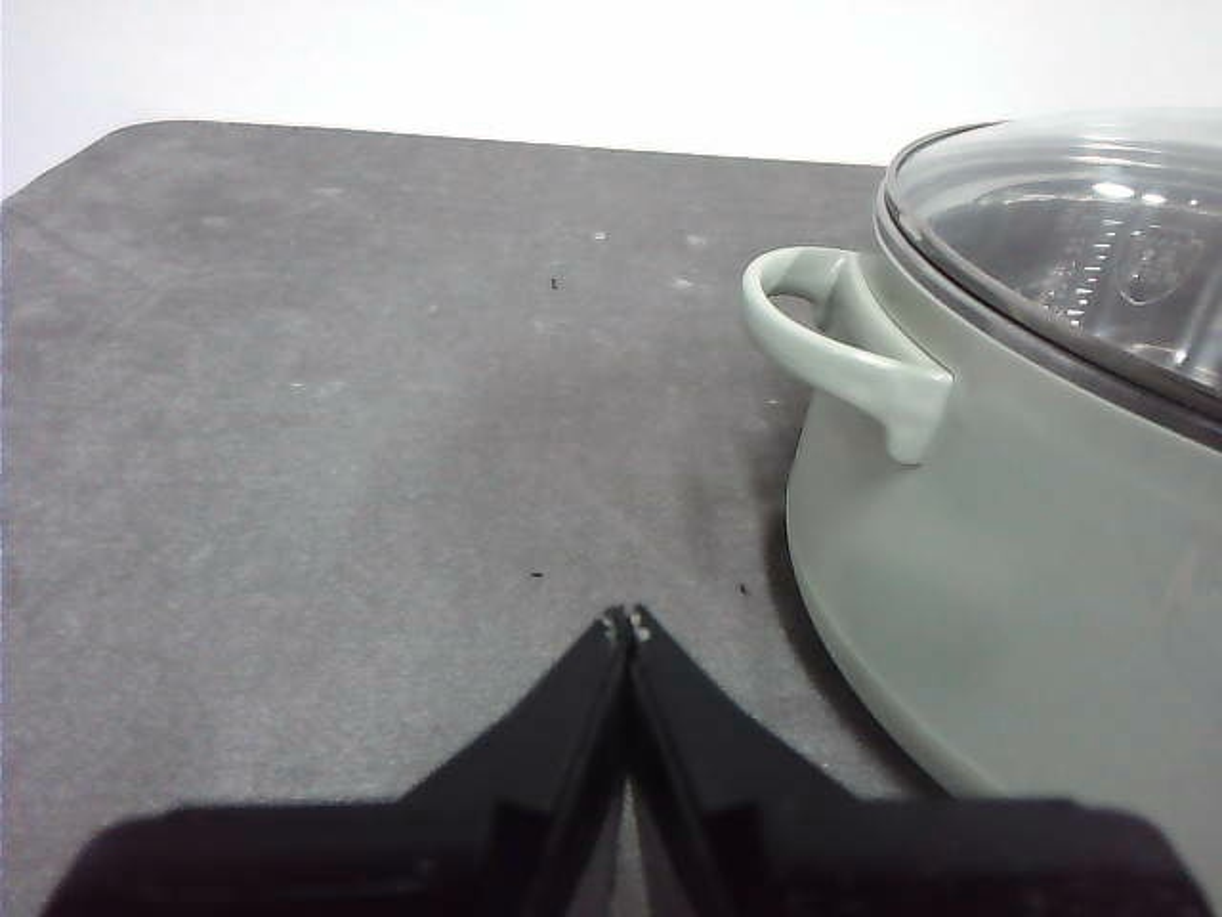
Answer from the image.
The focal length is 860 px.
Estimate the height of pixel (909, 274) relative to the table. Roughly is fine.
~13cm

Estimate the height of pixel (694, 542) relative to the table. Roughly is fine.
~0cm

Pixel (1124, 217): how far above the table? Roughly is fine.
~12cm

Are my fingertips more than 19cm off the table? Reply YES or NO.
NO

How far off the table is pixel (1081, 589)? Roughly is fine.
~10cm

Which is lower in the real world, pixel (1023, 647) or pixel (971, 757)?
pixel (971, 757)

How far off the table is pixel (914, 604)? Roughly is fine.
~6cm

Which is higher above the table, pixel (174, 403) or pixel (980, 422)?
pixel (980, 422)

